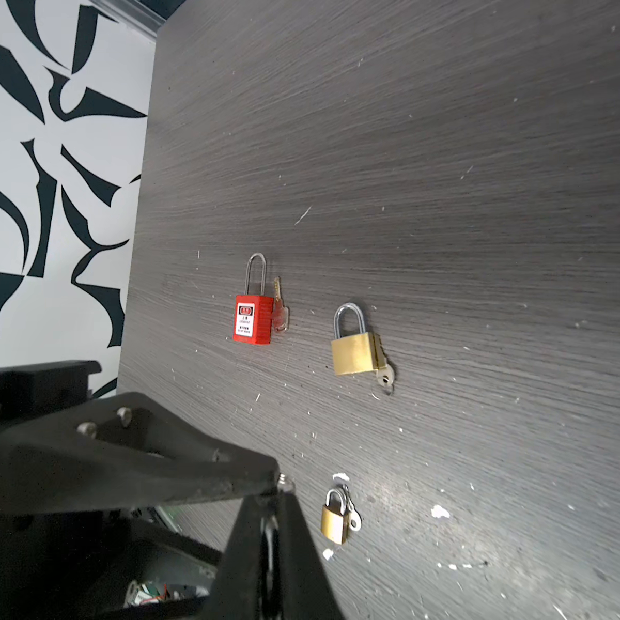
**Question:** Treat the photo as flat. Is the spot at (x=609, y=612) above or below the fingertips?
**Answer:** below

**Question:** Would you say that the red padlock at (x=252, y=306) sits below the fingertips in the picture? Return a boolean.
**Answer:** false

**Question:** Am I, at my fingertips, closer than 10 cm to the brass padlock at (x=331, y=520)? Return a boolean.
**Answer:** false

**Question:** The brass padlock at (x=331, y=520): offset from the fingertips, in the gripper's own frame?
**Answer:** right 5.0 cm, down 16.7 cm, forward 11.0 cm

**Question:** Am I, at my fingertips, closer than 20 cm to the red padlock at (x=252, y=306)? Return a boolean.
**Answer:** false

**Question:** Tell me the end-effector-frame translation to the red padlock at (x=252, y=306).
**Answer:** left 1.4 cm, down 6.2 cm, forward 24.8 cm

